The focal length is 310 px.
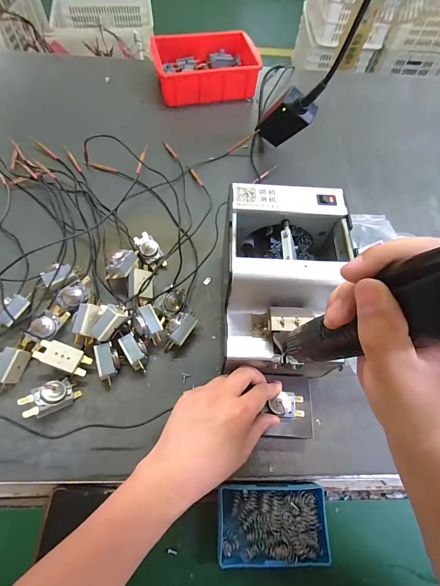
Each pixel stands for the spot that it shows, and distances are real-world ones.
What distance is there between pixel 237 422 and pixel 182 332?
137 millimetres

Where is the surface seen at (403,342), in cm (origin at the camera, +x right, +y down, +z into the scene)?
(8.5, 2.3, 14.1)

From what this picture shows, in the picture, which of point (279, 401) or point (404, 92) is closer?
point (279, 401)

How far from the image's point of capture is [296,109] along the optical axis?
0.44 metres

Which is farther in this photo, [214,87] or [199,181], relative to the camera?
[214,87]

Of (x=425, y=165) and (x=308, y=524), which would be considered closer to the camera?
(x=308, y=524)

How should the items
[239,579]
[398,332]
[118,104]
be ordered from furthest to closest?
[118,104]
[239,579]
[398,332]

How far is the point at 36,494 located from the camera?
333 millimetres

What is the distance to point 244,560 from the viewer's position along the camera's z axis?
31.4 cm

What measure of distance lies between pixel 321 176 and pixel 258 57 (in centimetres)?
27.0

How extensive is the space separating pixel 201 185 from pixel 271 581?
1.739 ft

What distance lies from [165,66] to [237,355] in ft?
2.06

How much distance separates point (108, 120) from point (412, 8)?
1.61 metres

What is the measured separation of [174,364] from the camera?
0.39 meters

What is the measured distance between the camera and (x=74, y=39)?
1572 mm

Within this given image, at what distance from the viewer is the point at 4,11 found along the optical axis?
155.6cm

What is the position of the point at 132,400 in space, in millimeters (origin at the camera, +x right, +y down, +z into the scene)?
(-103, 126, 360)

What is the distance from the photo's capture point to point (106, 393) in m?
0.36

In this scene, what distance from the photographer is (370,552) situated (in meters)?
0.33

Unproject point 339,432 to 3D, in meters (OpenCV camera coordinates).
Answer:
(0.140, 0.163, 0.357)

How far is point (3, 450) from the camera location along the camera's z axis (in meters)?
0.34

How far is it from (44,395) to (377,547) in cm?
39.9

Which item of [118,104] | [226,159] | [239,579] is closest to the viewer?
[239,579]
